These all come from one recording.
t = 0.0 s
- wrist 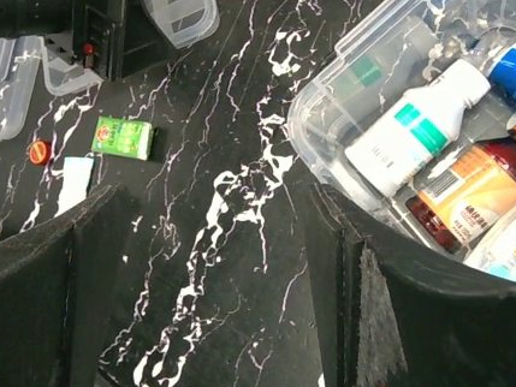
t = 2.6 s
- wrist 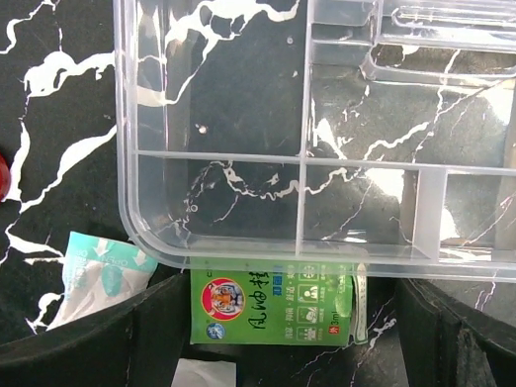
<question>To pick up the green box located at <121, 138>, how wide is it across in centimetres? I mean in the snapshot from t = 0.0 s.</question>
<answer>Approx. 3.6 cm</answer>
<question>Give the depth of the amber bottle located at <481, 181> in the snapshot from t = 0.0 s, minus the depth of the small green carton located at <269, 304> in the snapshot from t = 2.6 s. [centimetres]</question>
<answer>15.0 cm</answer>
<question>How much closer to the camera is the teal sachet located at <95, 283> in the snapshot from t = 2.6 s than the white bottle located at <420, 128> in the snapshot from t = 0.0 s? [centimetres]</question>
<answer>16.3 cm</answer>
